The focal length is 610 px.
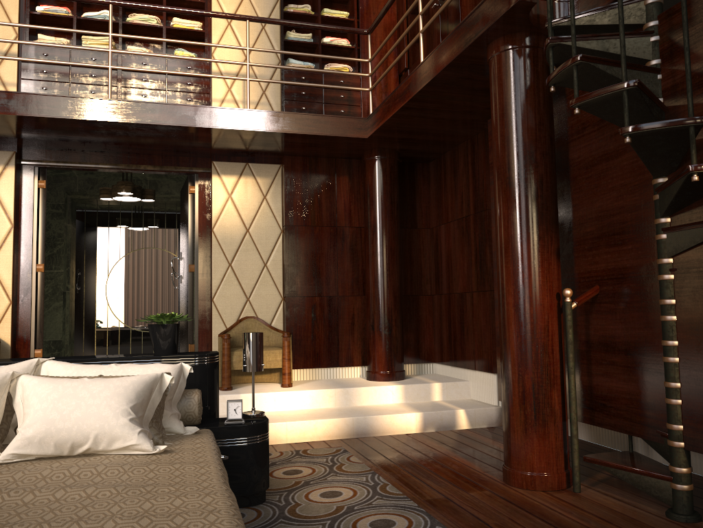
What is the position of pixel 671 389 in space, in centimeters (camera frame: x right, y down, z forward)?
(129, 50, 245)

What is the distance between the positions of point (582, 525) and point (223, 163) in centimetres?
392

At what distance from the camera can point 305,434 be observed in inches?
157

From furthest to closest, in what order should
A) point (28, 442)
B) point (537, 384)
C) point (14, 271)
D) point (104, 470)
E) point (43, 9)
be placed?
point (43, 9) → point (14, 271) → point (537, 384) → point (28, 442) → point (104, 470)

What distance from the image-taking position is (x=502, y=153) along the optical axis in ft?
9.93

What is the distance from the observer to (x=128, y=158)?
5.10 m

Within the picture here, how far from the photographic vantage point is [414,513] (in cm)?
254

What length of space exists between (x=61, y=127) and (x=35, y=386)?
2.85 meters

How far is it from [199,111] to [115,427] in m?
2.94

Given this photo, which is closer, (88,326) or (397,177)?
(397,177)

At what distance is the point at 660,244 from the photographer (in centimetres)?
251

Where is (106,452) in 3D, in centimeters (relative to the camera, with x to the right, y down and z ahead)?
(-83, 64, 206)

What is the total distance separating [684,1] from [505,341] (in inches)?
63.2

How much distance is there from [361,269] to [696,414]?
10.8 ft

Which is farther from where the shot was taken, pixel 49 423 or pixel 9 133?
pixel 9 133

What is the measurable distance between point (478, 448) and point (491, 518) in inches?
49.8

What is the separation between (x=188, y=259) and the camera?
522 cm

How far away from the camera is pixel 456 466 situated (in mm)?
3309

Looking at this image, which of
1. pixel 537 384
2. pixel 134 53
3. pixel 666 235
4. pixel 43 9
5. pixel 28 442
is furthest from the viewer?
pixel 43 9

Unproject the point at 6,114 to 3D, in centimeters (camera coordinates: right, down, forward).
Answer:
(-231, -100, 407)

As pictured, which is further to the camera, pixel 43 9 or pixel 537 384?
pixel 43 9

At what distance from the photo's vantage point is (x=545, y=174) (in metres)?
2.97

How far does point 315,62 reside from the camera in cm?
579
